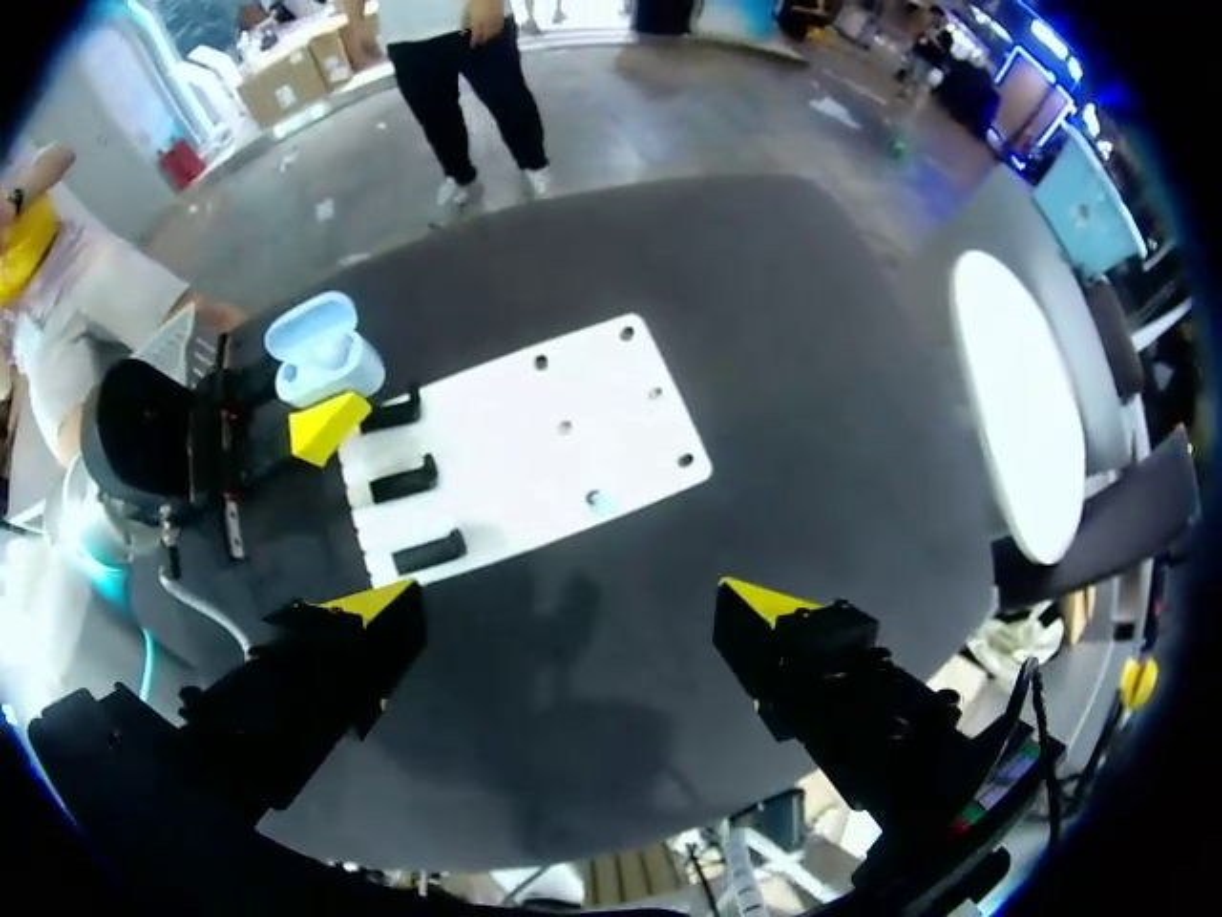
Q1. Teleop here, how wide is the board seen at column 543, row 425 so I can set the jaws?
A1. I'd estimate 6.2in.

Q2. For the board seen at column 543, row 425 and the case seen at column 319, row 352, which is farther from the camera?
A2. I think the board.

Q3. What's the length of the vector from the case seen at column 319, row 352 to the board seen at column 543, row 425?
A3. 7.7in or so.

